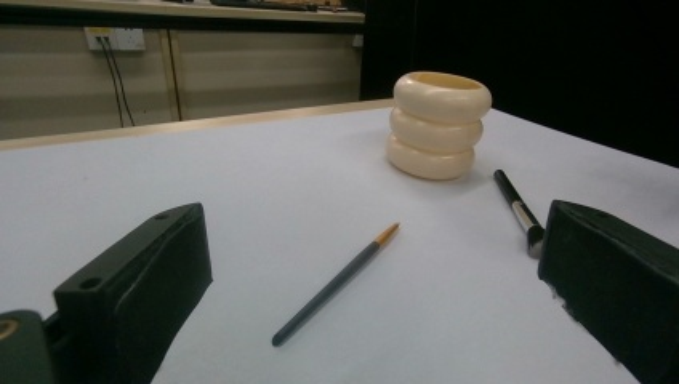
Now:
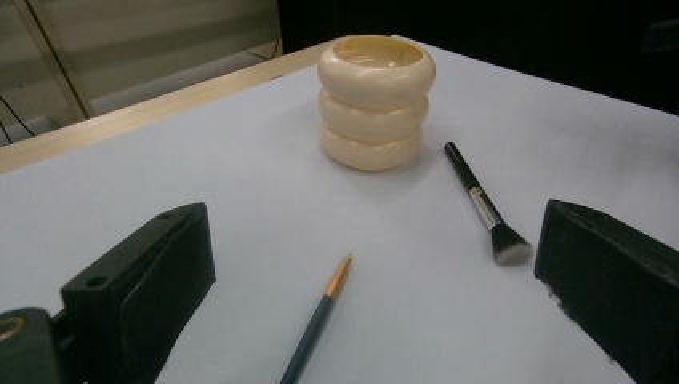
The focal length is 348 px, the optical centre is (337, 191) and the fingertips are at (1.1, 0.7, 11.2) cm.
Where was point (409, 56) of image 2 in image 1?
[471, 90]
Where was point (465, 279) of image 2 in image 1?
[496, 261]
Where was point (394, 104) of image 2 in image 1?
[453, 120]
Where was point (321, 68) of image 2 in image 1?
[396, 90]
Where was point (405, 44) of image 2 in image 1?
[468, 81]
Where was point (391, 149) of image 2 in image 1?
[446, 161]
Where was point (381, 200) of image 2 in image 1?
[431, 199]
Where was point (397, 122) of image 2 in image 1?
[454, 137]
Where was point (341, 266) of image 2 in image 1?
[390, 227]
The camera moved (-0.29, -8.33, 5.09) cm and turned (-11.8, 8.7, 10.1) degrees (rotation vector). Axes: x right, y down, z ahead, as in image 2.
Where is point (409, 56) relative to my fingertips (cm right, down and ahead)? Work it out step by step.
Same point in image 1: (471, 90)
Lens distortion: small
Without the rotation = (471, 90) rotated by (11.8, -8.7, -10.1) degrees = (396, -6)
Shift in y = -6 - 56 = -62 px
Pixels from centre = -6 - 191 = -197 px
Depth = (focal length * move down - pixels from centre * move ahead) / shift = (348 * (-8.33) - (-197) * 5.09) / (-62) = (-2898.84 - (-1002.73)) / (-62) = -1896.11 / (-62) = 30.6 cm
Right of the camera = (x - centre x) * depth / focal length = (409 - 337) * 30.6 / 348 = 6.3 cm
Down from the camera = (y - centre y) * depth / focal length = (56 - 191) * 30.6 / 348 = -11.9 cm
From the fingertips = (right, down, depth) - fingertips = (6.3, -11.9, 30.6) - (1.1, 0.7, 11.2) = (5.2, -12.6, 19.4) cm
Between the fingers? no
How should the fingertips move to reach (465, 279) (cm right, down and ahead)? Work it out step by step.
Same point in image 1: (496, 261)
Lens distortion: small
Without the rotation = (496, 261) rotated by (11.8, -8.7, -10.1) degrees = (437, 164)
Shift in y = 164 - 279 = -115 px
Pixels from centre = 164 - 191 = -27 px
Depth = (focal length * move down - pixels from centre * move ahead) / shift = (348 * (-8.33) - (-27) * 5.09) / (-115) = (-2898.84 - (-137.43)) / (-115) = -2761.41 / (-115) = 24.0 cm
Right of the camera = (x - centre x) * depth / focal length = (465 - 337) * 24.0 / 348 = 8.8 cm
Down from the camera = (y - centre y) * depth / focal length = (279 - 191) * 24.0 / 348 = 6.1 cm
From the fingertips = (right, down, depth) - fingertips = (8.8, 6.1, 24.0) - (1.1, 0.7, 11.2) = (7.7, 5.4, 12.8) cm
Between the fingers? no
